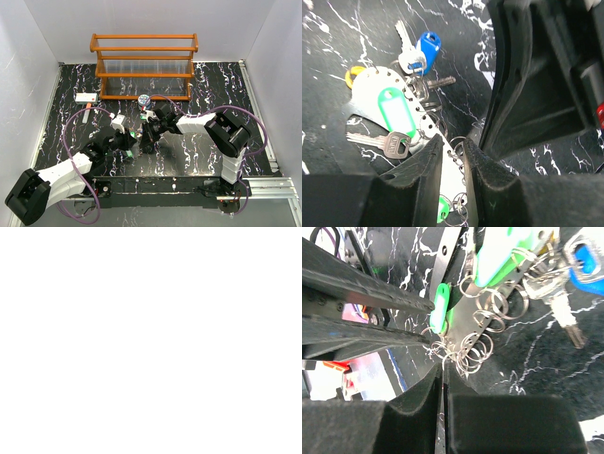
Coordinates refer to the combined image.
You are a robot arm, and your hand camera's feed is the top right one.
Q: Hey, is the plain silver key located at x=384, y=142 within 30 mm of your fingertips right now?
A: no
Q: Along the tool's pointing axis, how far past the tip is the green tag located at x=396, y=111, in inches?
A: ~1.2 in
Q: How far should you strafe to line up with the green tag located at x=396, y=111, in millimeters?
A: left by 48 mm
